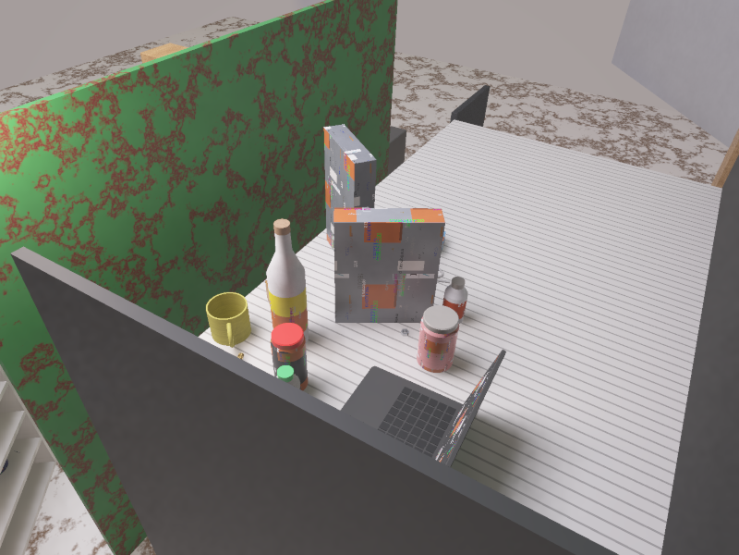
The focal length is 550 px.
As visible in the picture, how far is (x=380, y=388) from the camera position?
42.84 inches

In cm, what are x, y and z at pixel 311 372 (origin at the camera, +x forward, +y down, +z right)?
(112.9, 19.6, -11.9)

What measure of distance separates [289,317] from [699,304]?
0.993 m

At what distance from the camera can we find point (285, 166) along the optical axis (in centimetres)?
175.7

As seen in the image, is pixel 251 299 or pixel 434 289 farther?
pixel 251 299

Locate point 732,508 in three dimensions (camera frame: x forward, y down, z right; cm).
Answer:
(65.2, 27.5, 43.4)

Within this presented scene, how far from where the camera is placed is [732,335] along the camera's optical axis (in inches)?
37.53

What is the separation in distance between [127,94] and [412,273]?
2.347 feet

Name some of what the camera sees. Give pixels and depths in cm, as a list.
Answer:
- bottle [456,296]: 120.1 cm
- jar [437,339]: 106.8 cm

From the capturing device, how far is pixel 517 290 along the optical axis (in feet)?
4.430

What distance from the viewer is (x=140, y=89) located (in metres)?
1.186

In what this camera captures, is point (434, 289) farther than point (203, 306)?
No

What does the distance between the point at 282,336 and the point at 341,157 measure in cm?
44.4

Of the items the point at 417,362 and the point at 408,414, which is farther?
the point at 417,362

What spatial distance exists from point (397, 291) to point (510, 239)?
48.9cm

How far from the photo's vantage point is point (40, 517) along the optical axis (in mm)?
1835

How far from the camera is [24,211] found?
41.49 inches

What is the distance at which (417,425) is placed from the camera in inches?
40.24
